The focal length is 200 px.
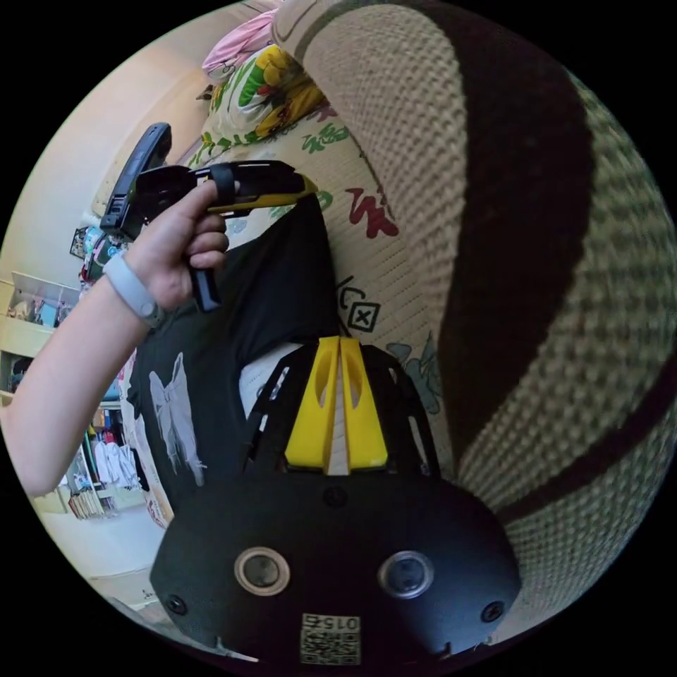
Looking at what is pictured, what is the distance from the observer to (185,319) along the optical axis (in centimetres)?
29.1

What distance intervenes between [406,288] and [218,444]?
0.32 m

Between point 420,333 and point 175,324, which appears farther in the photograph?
point 175,324

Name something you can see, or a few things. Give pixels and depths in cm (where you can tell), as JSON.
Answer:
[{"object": "raised black sleeve", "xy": [300, 274], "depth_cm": 19.1}, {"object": "striped cushion", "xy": [494, 211]}]

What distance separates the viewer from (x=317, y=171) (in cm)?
23.7

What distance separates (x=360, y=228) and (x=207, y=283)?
16.8cm

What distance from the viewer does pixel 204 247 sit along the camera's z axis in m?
0.14

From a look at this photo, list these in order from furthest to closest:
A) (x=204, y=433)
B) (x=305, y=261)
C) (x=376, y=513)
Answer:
1. (x=204, y=433)
2. (x=305, y=261)
3. (x=376, y=513)

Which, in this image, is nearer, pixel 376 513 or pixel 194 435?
pixel 376 513

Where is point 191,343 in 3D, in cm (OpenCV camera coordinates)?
(-24.5, -0.3, 27.6)

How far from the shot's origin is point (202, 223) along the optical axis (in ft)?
0.41

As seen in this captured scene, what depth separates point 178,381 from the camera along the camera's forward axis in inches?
11.27

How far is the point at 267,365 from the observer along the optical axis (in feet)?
0.70

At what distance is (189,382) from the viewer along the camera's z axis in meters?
0.27

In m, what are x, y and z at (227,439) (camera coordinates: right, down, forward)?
(-0.154, 0.129, 0.229)

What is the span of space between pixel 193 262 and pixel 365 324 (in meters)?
0.17

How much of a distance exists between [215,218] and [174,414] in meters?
0.35

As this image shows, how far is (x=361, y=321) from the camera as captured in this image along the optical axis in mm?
186
